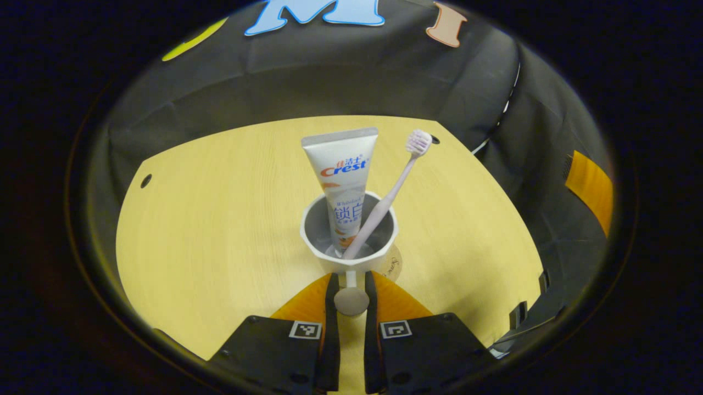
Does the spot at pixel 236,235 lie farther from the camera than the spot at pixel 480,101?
No.
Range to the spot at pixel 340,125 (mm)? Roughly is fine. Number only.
469
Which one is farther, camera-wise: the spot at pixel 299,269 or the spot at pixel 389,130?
spot at pixel 389,130
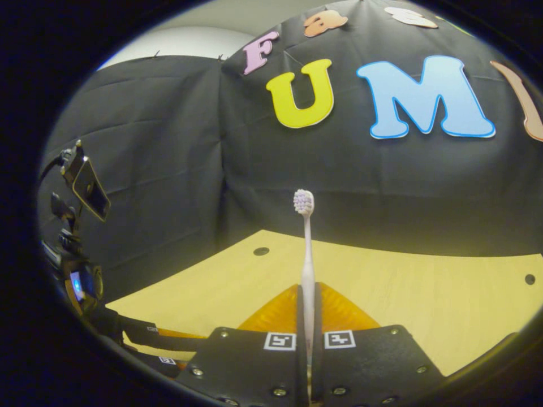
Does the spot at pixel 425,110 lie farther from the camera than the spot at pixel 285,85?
No.
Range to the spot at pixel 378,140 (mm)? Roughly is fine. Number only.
432
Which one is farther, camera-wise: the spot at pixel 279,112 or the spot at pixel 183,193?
spot at pixel 183,193
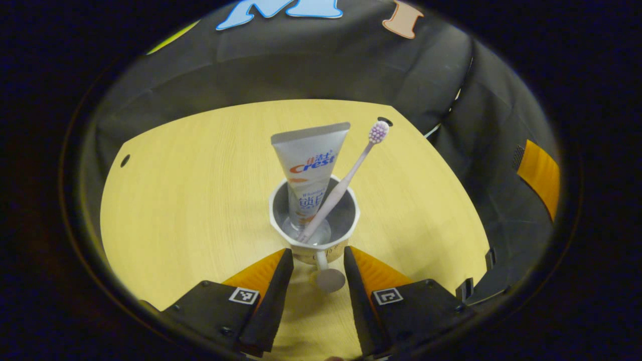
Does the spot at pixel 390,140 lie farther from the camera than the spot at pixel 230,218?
Yes.
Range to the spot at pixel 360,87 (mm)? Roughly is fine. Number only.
485
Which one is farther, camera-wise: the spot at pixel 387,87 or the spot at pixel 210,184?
spot at pixel 387,87
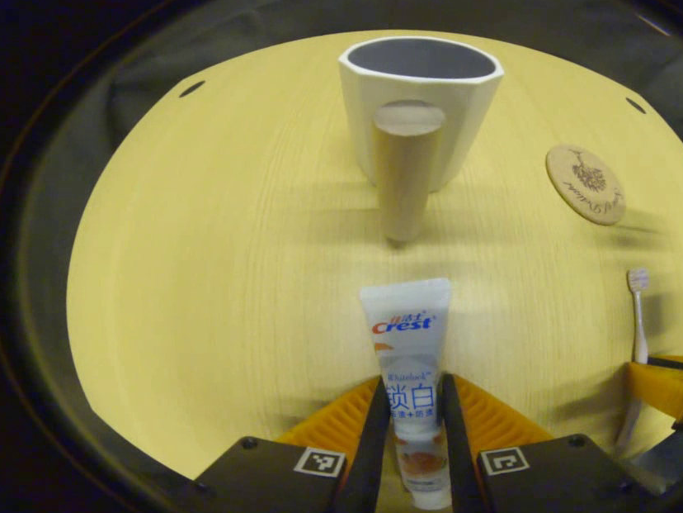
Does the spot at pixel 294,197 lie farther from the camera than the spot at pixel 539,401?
Yes.
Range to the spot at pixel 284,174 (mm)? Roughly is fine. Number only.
197
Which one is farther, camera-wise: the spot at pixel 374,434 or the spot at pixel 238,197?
spot at pixel 238,197
